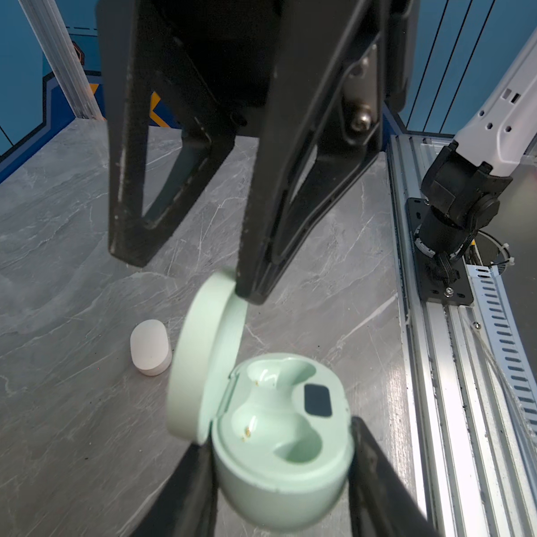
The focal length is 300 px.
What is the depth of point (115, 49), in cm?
9.1
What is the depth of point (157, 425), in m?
0.315
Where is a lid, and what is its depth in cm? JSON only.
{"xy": [211, 332], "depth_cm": 7.5}
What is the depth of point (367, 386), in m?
0.343
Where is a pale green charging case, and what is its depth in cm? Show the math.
Pixel: (283, 448)
Endpoints: (179, 338), (339, 495)
Apparent size = sqrt((339 - 179)**2 + (495 - 338)**2) = 224 px
Actual size ~ 5.3 cm
Depth = focal length * actual size / apparent size = 300 * 5.3 / 224 = 7.1 cm
